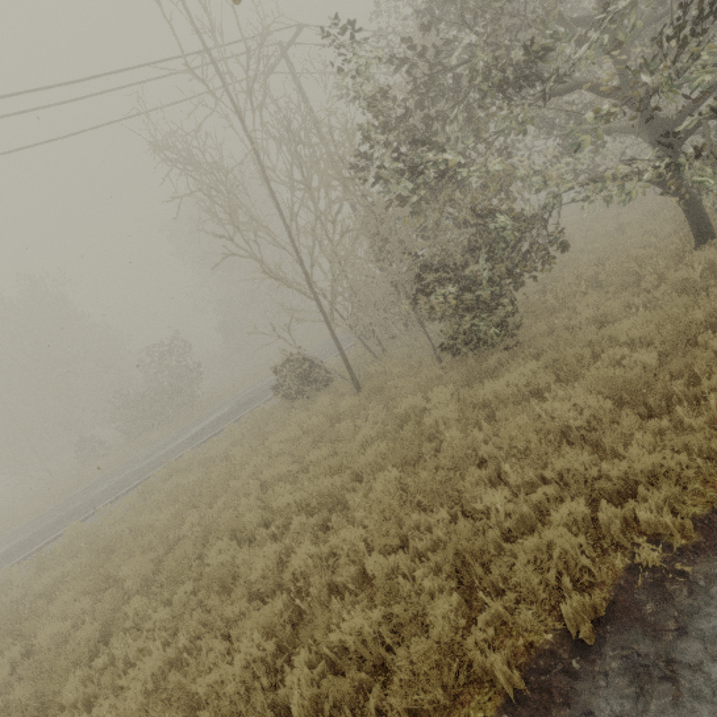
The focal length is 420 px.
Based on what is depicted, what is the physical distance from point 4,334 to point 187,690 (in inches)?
1373

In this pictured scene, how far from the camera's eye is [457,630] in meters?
4.31

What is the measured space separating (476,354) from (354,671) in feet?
25.2

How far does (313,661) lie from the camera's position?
15.3 ft

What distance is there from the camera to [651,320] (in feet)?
24.5

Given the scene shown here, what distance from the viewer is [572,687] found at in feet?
11.7

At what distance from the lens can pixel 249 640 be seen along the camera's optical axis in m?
4.90

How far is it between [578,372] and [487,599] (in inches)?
185

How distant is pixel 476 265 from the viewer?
10.0 meters

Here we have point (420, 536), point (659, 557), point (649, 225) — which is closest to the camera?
point (659, 557)

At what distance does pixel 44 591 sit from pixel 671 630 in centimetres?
1241

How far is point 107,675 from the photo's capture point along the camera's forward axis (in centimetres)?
575

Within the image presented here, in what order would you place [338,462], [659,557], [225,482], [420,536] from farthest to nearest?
[225,482] → [338,462] → [420,536] → [659,557]

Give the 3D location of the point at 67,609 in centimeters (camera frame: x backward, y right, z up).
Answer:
(-805, -568, -489)

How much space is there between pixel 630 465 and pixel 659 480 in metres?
0.48

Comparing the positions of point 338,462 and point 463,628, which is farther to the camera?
point 338,462

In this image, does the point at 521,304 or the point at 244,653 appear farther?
the point at 521,304

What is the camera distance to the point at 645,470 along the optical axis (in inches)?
188

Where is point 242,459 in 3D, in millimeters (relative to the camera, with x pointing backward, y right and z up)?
(-11769, -3282, -2839)

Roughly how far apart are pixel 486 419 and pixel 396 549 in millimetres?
3385

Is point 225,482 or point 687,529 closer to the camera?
point 687,529

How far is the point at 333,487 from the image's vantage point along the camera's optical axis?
776cm

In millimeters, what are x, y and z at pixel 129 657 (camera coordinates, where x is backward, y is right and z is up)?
(-5961, -3277, -4253)
